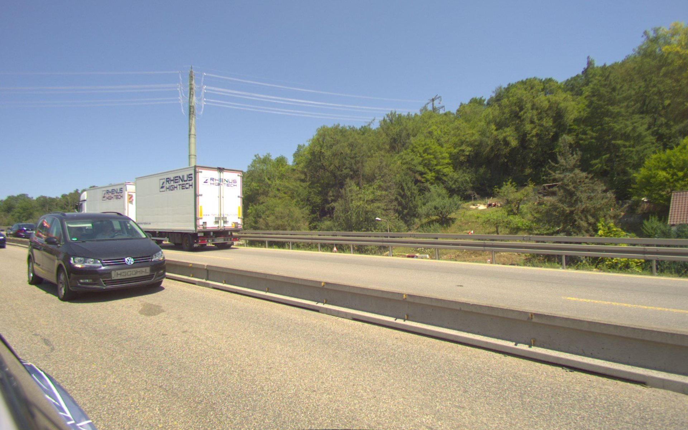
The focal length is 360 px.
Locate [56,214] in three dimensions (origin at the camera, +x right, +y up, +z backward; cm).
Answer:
(-726, -2, -921)

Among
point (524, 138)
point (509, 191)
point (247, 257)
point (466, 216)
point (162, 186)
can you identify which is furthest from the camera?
point (524, 138)

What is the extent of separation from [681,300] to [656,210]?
47180 millimetres

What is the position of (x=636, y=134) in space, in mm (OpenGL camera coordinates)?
(36010, 9329, -43164)

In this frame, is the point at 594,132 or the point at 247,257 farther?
the point at 594,132

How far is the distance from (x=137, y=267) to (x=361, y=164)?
6428cm

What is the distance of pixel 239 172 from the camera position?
17.2 metres

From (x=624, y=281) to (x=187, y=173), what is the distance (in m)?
16.9

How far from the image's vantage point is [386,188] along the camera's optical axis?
59959 mm

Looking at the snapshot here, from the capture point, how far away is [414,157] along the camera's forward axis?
69.9 m

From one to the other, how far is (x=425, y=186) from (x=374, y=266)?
60.4 m

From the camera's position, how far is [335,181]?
7821 cm

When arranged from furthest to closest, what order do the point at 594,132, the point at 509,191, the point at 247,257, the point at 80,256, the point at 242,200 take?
the point at 509,191 > the point at 594,132 > the point at 242,200 > the point at 247,257 > the point at 80,256

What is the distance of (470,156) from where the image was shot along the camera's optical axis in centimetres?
7390

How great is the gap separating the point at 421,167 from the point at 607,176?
3007 centimetres

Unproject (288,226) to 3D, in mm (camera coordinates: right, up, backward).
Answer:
(-8672, -2197, -62312)

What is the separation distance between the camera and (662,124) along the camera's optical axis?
50427 millimetres

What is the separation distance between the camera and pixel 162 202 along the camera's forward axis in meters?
19.1

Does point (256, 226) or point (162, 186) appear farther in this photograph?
point (162, 186)

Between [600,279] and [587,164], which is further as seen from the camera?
[587,164]

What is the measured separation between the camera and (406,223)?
61855mm

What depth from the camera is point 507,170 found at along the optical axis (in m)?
65.9

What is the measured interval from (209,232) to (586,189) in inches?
1106
